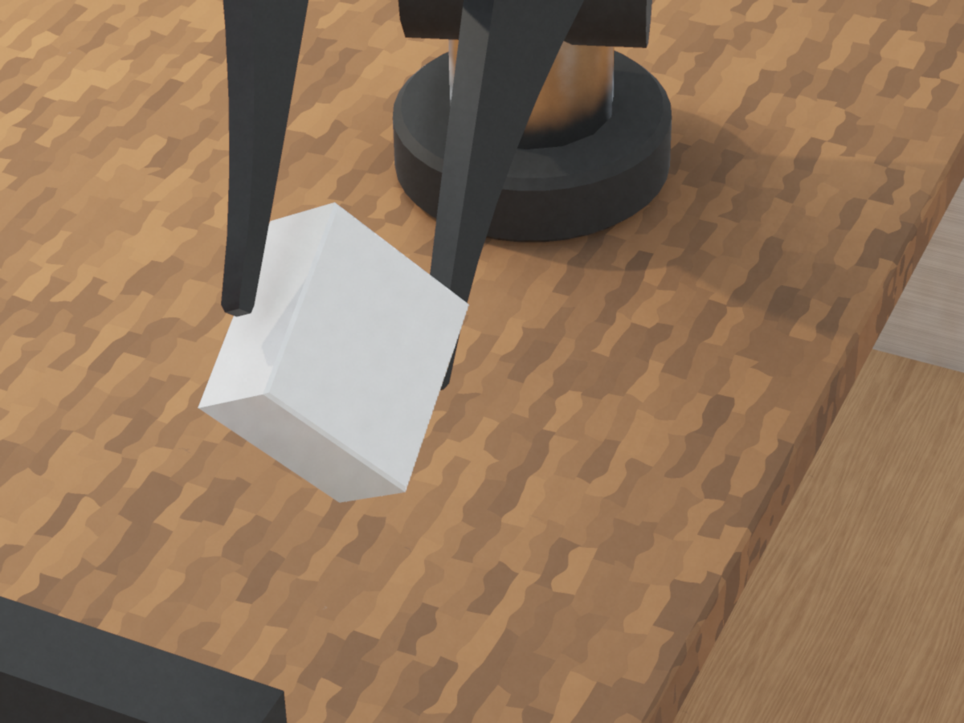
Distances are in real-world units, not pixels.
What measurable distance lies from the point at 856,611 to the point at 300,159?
3.241 ft

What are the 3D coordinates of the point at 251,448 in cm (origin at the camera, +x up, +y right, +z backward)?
(-3.5, -9.4, -101.3)

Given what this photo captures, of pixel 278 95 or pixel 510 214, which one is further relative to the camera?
pixel 510 214

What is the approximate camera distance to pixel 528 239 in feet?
3.66

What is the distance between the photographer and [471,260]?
2.038 feet

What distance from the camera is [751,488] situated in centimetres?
99.0

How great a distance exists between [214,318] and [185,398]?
0.05 meters

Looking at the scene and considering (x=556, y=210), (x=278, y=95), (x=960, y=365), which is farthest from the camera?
(x=960, y=365)

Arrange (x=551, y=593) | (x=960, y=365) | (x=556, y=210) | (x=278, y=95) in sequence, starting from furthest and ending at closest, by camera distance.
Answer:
(x=960, y=365), (x=556, y=210), (x=551, y=593), (x=278, y=95)

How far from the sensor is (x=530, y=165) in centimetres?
110.6

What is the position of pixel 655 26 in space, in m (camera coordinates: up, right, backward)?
(0.169, 0.088, -1.263)

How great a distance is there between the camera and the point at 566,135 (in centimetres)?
111.5

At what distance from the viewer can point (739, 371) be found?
1.05 metres

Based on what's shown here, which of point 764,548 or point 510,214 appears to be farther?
point 510,214

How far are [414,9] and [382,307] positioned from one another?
19.67 inches

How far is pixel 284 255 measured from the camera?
0.59 m

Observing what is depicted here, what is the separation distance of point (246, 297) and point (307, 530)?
1.350 feet

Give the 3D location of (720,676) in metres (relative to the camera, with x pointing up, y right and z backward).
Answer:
(-0.249, 0.190, -1.977)

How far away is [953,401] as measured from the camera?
7.338 feet

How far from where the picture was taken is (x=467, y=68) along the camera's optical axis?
63.7cm

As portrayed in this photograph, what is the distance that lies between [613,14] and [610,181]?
0.08 metres

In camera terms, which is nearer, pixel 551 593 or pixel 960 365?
pixel 551 593

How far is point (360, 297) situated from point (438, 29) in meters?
0.52
